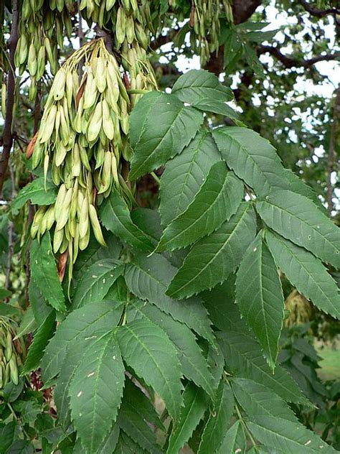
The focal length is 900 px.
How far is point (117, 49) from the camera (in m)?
0.68
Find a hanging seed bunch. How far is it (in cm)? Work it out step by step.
Pixel: (82, 146)
Endpoints: (69, 275), (101, 38)
Size in the image = sqrt((101 - 69)^2 + (275 - 38)^2) = 239 px
Actual size ≈ 16.8 cm
Distance from the camera = focal length * actual size / size in the image = 900 * 16.8 / 239 = 63.3 cm
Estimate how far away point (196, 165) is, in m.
0.61
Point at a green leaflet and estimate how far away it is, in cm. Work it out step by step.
Pixel: (260, 296)
Endpoints: (259, 233), (272, 368)
Size in the image = sqrt((272 - 259)^2 + (368 - 233)^2) = 136 px
Actual size ≈ 8.8 cm
Distance from the camera = focal length * actual size / size in the image = 900 * 8.8 / 136 = 58.2 cm
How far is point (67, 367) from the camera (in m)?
0.59
